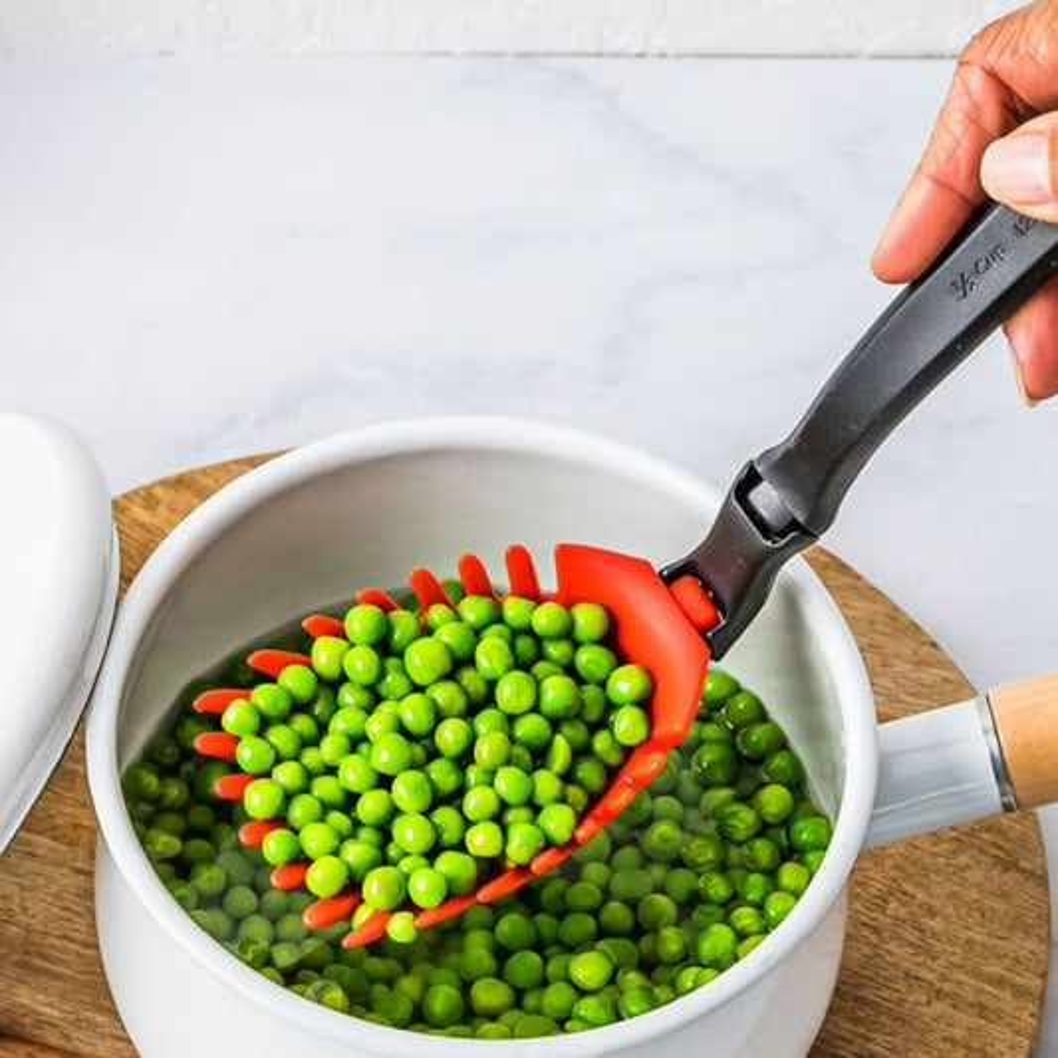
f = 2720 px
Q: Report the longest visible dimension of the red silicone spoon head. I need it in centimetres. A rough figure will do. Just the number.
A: 11
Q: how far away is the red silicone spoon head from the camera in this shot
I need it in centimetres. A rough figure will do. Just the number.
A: 61
